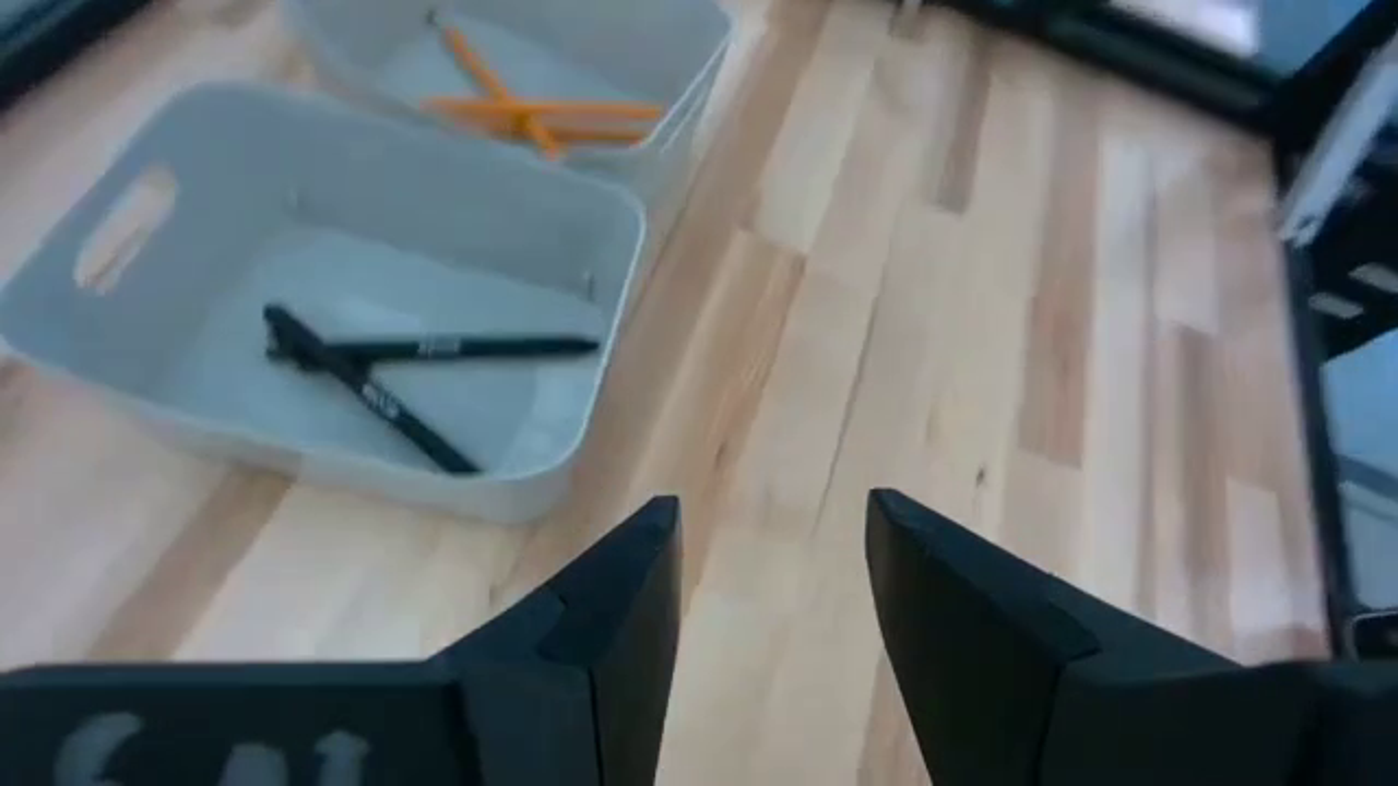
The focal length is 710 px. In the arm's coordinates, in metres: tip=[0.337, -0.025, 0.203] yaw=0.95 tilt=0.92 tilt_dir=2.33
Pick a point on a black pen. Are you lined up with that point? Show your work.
Black pen: at (293, 337)
Going straight down, the gripper lands at: (614, 712)
Error right in the picture ≈ -0.151 m
Error up in the picture ≈ 0.142 m
Picture right, in the arm's axes = (cos(yaw), sin(yaw)) = (cos(0.95), sin(0.95)) = (0.582, 0.813)
Picture up, in the arm's axes = (-sin(yaw), cos(yaw)) = (-0.813, 0.582)
Move = error right × picture right + error up × picture up = -0.151 × (0.582, 0.813) + 0.142 × (-0.813, 0.582) = (-0.203, -0.040) m
Goal = tip + move = (0.337, -0.025) + (-0.203, -0.040) = (0.134, -0.065) m
Length of the move = √((-0.203)² + (-0.040)²) = 0.207 m
Lined up (within 0.02 m)? 0.207 ≥ 0.02, so no
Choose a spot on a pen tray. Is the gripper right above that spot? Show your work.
Pen tray: at (298, 204)
Going straight down, the gripper lands at: (614, 712)
Error right in the picture ≈ -0.170 m
Error up in the picture ≈ 0.217 m
Picture right, in the arm's axes = (cos(yaw), sin(yaw)) = (cos(0.95), sin(0.95)) = (0.582, 0.813)
Picture up, in the arm's axes = (-sin(yaw), cos(yaw)) = (-0.813, 0.582)
Move = error right × picture right + error up × picture up = -0.170 × (0.582, 0.813) + 0.217 × (-0.813, 0.582) = (-0.275, -0.012) m
Goal = tip + move = (0.337, -0.025) + (-0.275, -0.012) = (0.062, -0.037) m
Length of the move = √((-0.275)² + (-0.012)²) = 0.275 m
Lined up (within 0.02 m)? 0.275 ≥ 0.02, so no
